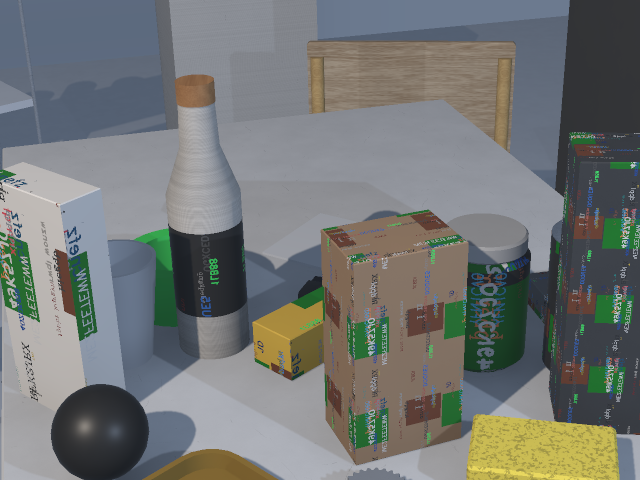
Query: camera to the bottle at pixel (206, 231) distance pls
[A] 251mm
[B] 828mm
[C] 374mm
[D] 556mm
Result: B
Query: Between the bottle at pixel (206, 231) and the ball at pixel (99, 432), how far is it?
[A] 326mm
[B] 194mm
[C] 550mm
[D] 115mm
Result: B
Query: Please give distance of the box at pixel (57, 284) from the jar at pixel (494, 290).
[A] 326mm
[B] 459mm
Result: A
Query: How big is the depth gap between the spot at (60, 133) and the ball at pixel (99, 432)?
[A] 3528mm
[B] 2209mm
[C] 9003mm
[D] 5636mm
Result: A
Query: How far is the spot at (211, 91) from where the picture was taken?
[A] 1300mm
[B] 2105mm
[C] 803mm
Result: C
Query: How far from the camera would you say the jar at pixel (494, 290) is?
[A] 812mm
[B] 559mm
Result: A
